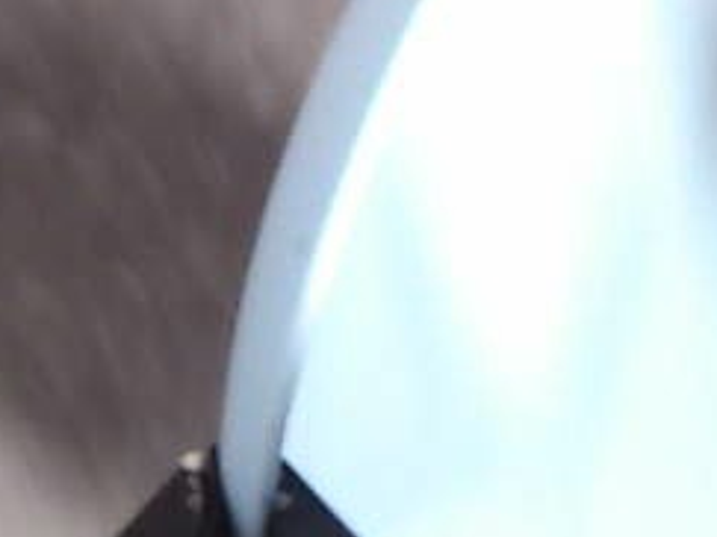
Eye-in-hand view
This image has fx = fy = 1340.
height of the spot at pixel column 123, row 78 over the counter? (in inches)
0.0
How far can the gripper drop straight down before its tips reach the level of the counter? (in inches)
5.0
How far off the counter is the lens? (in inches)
10.0
